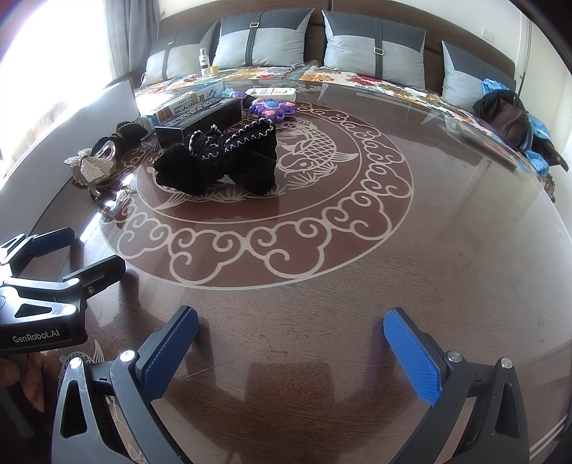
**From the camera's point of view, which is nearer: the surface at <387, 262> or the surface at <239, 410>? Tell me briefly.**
The surface at <239, 410>, by the look of it.

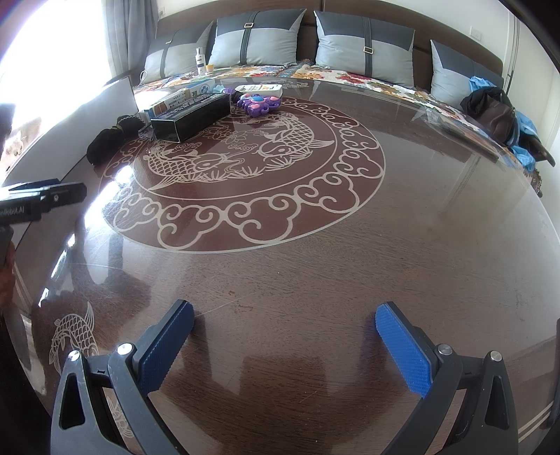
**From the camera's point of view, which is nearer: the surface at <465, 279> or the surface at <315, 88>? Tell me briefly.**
The surface at <465, 279>, by the look of it.

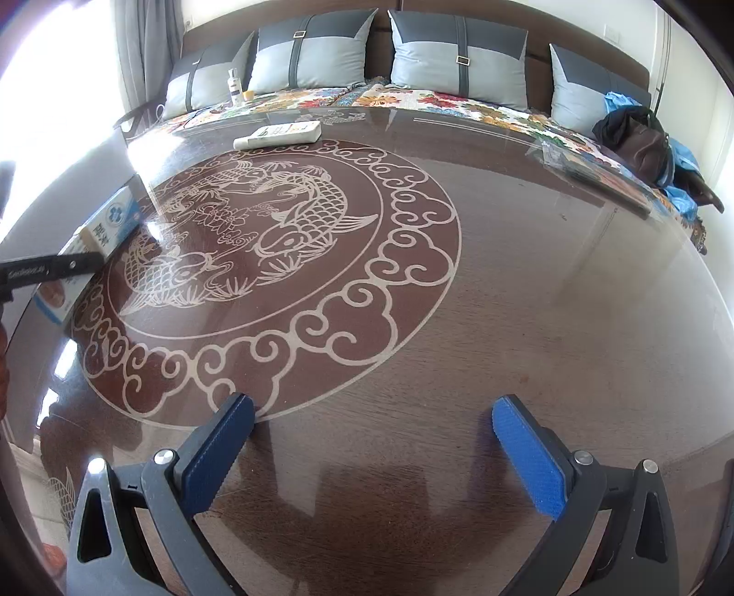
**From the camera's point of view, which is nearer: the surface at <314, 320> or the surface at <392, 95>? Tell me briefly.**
The surface at <314, 320>, by the look of it.

